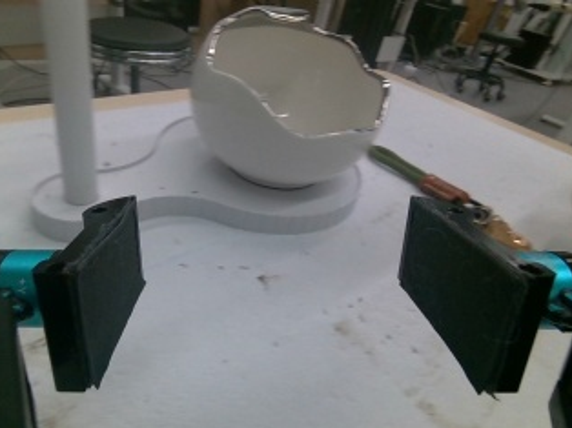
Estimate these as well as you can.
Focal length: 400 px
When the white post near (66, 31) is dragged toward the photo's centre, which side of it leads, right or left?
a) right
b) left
a) right
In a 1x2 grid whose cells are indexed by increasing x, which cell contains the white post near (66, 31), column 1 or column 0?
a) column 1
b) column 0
b) column 0
